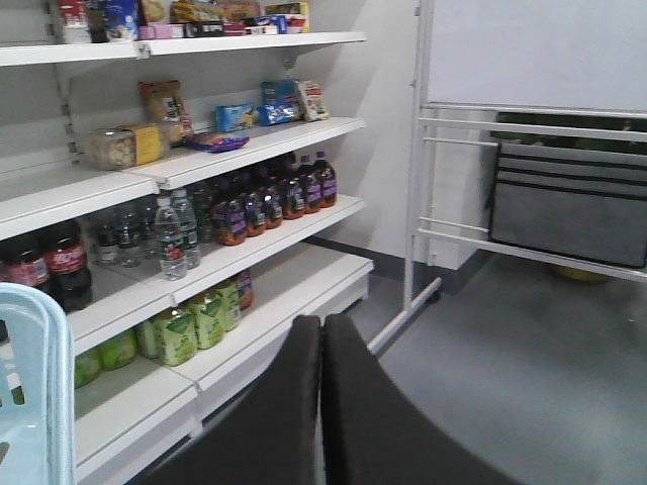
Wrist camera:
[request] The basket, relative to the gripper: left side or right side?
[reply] left
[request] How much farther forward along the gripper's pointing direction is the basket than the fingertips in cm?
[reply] 19.3 centimeters
